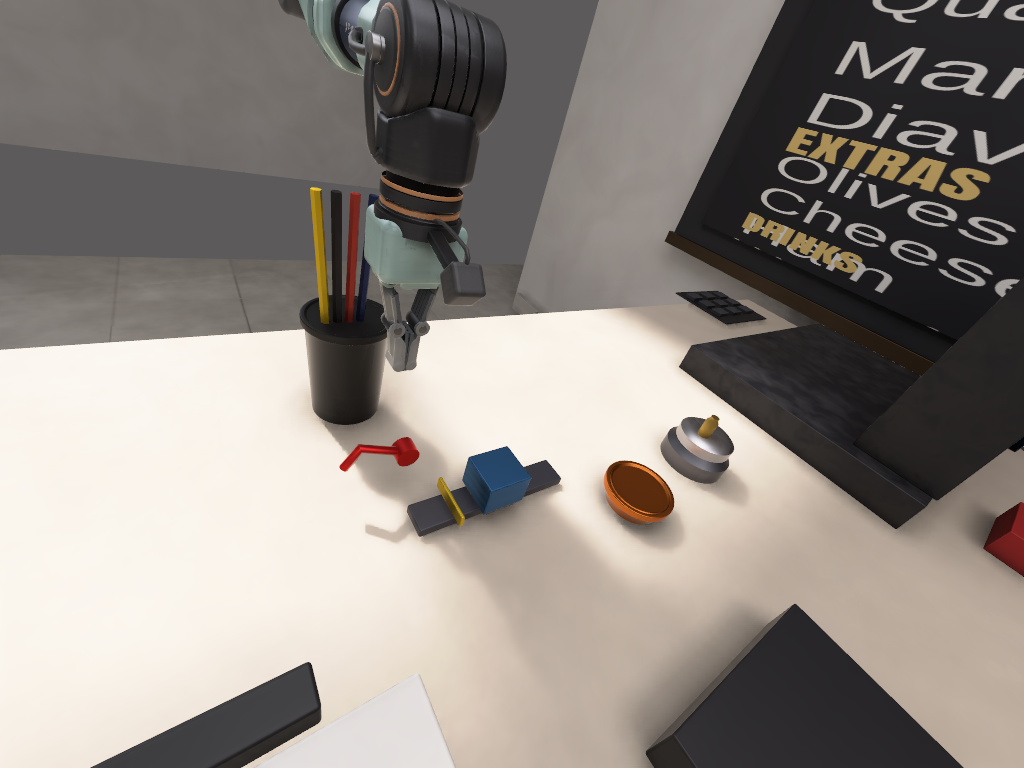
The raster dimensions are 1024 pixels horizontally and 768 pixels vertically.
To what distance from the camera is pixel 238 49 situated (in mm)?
3317

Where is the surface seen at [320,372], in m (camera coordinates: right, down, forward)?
(-0.225, -0.014, 0.484)

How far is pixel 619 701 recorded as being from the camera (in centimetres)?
36.2

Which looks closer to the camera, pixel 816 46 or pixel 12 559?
pixel 12 559

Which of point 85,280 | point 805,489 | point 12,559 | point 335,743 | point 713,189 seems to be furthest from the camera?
point 85,280

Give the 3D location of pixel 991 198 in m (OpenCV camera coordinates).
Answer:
(1.276, -0.493, 1.095)

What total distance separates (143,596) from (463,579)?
264 mm

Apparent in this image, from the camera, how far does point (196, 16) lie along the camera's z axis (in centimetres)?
309.7

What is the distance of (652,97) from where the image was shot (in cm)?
190.3

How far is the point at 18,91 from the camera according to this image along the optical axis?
2875mm

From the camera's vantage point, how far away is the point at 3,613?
30.4 cm

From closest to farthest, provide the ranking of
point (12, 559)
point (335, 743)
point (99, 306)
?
point (335, 743)
point (12, 559)
point (99, 306)

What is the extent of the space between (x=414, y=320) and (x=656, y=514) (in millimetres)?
370

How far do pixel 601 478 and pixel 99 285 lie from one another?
2.60 metres

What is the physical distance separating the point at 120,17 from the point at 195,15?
46.6cm

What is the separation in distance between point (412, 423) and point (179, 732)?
423 millimetres

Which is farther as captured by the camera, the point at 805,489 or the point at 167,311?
the point at 167,311

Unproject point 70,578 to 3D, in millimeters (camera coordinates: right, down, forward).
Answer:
(-355, 157, 331)

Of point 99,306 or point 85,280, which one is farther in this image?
point 85,280

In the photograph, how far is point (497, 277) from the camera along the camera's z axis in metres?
3.36

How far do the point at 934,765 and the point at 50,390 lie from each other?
36.57 inches

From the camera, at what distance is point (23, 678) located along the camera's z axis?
280 millimetres

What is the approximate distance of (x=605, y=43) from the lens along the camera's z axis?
2.06 metres
